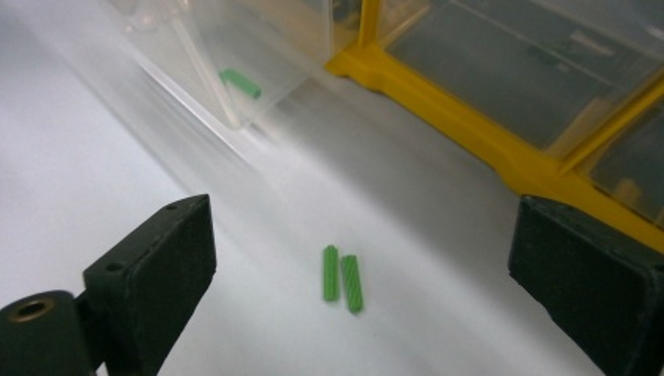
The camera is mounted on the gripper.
Q1. The white table at <96, 149> to the surface at <350, 96>, how far?
A1. approx. 0.151 metres

Q2. Please tell me the depth of the white table at <96, 149> as seen from the camera.
A2. approx. 0.194 metres

Q3. Please give distance of the surface at <414, 39> from the surface at <226, 292>.
A3. approx. 0.153 metres

